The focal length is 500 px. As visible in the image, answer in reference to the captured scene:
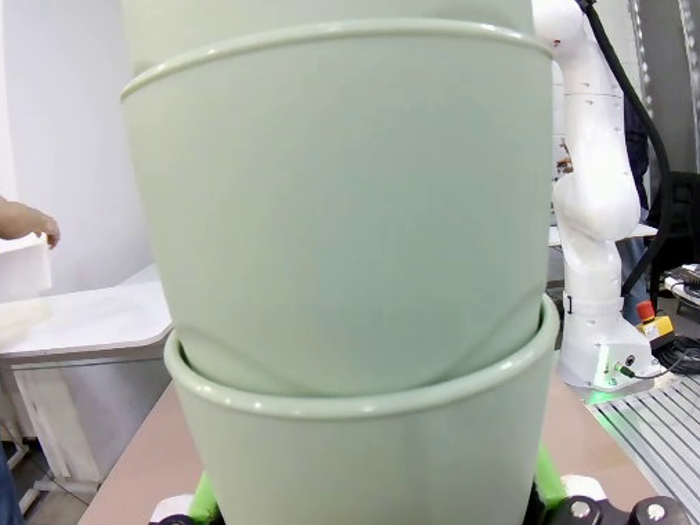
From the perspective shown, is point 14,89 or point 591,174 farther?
point 14,89

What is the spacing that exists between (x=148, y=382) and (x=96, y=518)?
7.520ft

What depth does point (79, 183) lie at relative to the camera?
2199mm

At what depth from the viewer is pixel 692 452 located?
617 mm

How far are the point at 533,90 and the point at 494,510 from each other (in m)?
0.074

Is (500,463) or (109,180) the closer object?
(500,463)

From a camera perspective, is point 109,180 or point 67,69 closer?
point 67,69

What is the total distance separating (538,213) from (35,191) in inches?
86.67

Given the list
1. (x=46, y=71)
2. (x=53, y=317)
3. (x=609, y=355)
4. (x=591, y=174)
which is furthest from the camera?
(x=46, y=71)

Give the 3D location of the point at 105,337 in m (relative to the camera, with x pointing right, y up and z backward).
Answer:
(-0.600, -0.180, -1.126)

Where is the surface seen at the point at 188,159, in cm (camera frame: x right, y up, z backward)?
(-2.2, 1.4, -6.6)

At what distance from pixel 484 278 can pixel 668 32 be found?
4.347 meters

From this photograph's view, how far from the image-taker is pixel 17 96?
5.472ft

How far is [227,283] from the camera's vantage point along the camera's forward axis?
70mm

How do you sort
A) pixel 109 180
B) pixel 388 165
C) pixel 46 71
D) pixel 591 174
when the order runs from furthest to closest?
1. pixel 109 180
2. pixel 46 71
3. pixel 591 174
4. pixel 388 165

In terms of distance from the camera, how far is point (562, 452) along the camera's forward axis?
48.8cm

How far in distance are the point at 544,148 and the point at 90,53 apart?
2.936m

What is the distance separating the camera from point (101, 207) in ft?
8.008

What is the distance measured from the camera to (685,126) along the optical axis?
323.4cm

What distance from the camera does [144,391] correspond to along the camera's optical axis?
248.7cm

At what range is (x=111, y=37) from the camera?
103.81 inches

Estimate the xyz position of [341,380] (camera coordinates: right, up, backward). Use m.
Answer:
(-0.001, -0.017, -0.071)

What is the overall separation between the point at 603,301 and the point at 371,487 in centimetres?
88.9
